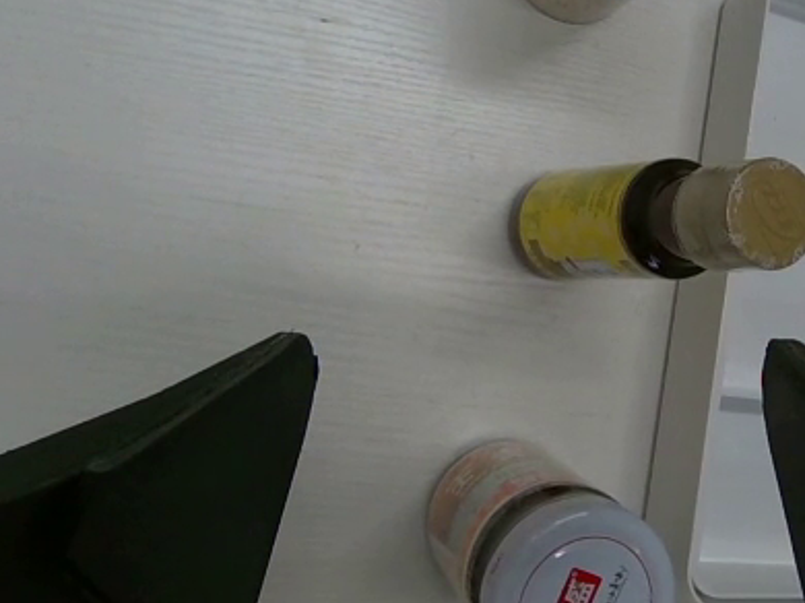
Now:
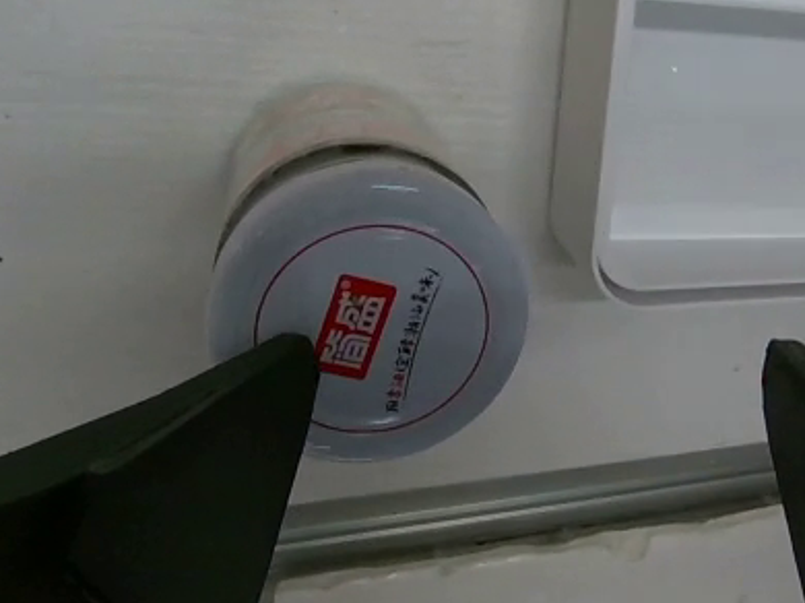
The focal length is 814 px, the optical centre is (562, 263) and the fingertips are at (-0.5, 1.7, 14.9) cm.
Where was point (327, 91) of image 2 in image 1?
[507, 446]
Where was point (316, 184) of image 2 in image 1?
[559, 511]
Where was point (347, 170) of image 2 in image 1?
[569, 500]
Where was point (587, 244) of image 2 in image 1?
[684, 561]
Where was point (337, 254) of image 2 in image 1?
[569, 556]
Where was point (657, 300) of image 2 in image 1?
out of view
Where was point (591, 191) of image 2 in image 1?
[686, 522]
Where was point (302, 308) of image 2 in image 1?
[547, 591]
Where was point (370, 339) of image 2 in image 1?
out of view
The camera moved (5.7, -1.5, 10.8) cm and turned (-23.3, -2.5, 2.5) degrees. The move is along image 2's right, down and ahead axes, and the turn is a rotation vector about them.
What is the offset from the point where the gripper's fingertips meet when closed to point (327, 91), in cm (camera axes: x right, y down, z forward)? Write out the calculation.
In image 1: (507, 446)
Lens distortion: small
Corrected for the turn = (507, 446) rotated by (23.3, 2.5, -2.5) degrees = (544, 112)
Parallax in x = 544 - 327 = 217 px
Pixels from centre = 544 - 562 = -18 px
Depth = (focal length * move right - pixels from centre * move ahead) / parallax = (814 * 5.7 - (-18) * 10.8) / 217 = (4639.8 - (-194.4)) / 217 = 4834.2 / 217 = 22.3 cm
Right of the camera = (x - centre x) * depth / focal length = (327 - 562) * 22.3 / 814 = -6.4 cm
Down from the camera = (y - centre y) * depth / focal length = (91 - 263) * 22.3 / 814 = -4.7 cm
From the fingertips = (right, down, depth) - fingertips = (-6.4, -4.7, 22.3) - (-0.5, 1.7, 14.9) = (-5.9, -6.4, 7.4) cm
Between the fingers? no
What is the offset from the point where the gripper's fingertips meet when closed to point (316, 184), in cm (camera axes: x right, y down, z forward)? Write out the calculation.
In image 1: (559, 511)
Lens distortion: small
Corrected for the turn = (559, 511) rotated by (23.3, 2.5, -2.5) degrees = (598, 172)
Parallax in x = 598 - 316 = 282 px
Pixels from centre = 598 - 562 = 36 px
Depth = (focal length * move right - pixels from centre * move ahead) / parallax = (814 * 5.7 - 36 * 10.8) / 282 = (4639.8 - 388.8) / 282 = 4251 / 282 = 15.1 cm
Right of the camera = (x - centre x) * depth / focal length = (316 - 562) * 15.1 / 814 = -4.6 cm
Down from the camera = (y - centre y) * depth / focal length = (184 - 263) * 15.1 / 814 = -1.5 cm
From the fingertips = (right, down, depth) - fingertips = (-4.6, -1.5, 15.1) - (-0.5, 1.7, 14.9) = (-4.1, -3.2, 0.2) cm
Between the fingers? no
